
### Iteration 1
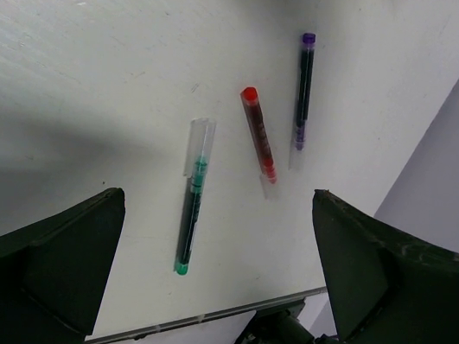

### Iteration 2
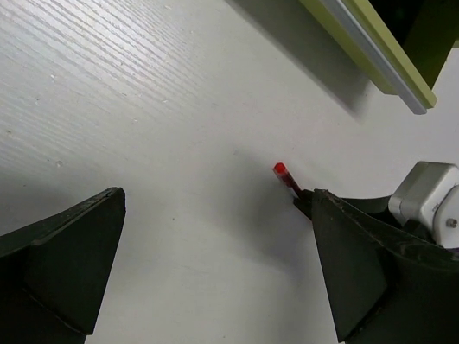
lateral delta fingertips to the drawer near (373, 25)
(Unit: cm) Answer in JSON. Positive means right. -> {"right_cm": 11.2}
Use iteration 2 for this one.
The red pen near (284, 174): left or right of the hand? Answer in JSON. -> {"answer": "right"}
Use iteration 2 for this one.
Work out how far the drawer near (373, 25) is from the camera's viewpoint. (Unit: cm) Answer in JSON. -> {"answer_cm": 24.9}
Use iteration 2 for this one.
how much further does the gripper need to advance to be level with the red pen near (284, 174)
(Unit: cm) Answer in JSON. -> {"answer_cm": 11.8}
